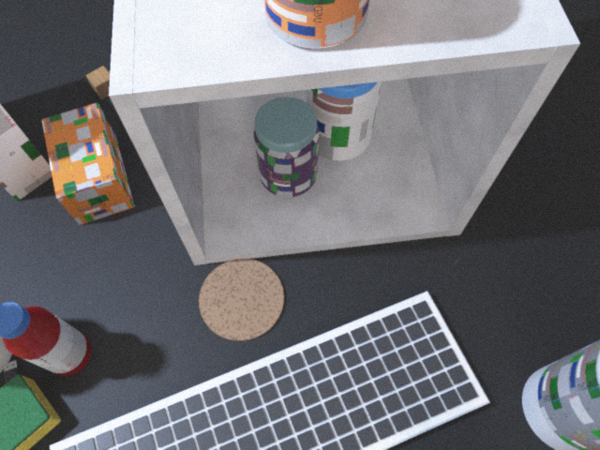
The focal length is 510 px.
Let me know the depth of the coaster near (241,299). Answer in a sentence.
From the lens, the coaster near (241,299) is about 0.593 m away.
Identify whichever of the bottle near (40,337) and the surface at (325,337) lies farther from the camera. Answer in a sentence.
In this photo, of the bottle near (40,337) and the surface at (325,337), the more distant one is the surface at (325,337).
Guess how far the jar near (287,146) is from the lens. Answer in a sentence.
The range from the camera to the jar near (287,146) is 0.543 m.
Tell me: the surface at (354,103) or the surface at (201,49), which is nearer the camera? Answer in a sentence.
The surface at (354,103) and the surface at (201,49) differ in depth, and the closer of them is the surface at (201,49).
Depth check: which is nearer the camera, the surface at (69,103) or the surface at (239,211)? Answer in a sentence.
Of the surface at (239,211) and the surface at (69,103), the one nearer the lens is the surface at (239,211).
